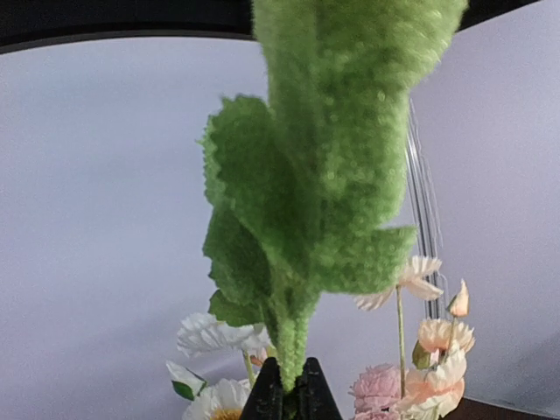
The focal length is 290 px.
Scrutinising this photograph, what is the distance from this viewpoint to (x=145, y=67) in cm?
37.7

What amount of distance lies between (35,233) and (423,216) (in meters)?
0.798

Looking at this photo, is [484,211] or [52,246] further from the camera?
[484,211]

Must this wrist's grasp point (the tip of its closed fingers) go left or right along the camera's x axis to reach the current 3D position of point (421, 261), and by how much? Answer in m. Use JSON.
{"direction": "right", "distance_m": 0.094}

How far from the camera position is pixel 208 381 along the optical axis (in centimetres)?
40.3

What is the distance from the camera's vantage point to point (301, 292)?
0.233 feet

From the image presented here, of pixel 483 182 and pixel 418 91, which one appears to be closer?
pixel 483 182

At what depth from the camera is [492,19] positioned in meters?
0.422

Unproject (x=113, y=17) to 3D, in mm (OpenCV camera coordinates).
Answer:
(-1147, -1331, 1395)

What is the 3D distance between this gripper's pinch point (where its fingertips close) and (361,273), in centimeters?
5.1

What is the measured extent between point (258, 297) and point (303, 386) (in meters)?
0.029

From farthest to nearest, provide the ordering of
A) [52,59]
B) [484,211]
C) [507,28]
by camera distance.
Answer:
1. [484,211]
2. [507,28]
3. [52,59]

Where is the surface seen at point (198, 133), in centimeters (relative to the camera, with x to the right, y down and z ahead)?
(-13.6, -13.0, 42.4)

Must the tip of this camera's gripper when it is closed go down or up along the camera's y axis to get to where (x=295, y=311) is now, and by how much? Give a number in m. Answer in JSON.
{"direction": "up", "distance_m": 0.029}

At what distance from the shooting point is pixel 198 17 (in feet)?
5.624

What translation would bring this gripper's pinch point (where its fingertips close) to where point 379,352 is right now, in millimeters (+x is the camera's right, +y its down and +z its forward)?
(211, 254, 517)

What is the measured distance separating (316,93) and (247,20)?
2.429 meters

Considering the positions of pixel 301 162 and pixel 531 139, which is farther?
pixel 531 139

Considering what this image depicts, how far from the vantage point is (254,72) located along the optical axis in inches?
19.03

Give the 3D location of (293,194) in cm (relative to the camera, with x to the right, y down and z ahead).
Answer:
(0.2, -0.6, 6.9)

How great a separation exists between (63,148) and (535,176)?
2.729 feet

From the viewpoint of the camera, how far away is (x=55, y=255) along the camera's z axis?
0.301 m

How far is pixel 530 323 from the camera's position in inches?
19.86

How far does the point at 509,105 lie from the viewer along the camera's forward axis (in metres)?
0.466

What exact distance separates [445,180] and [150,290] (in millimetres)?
668

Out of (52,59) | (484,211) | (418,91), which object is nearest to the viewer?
(52,59)

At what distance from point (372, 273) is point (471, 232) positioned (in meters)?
0.694
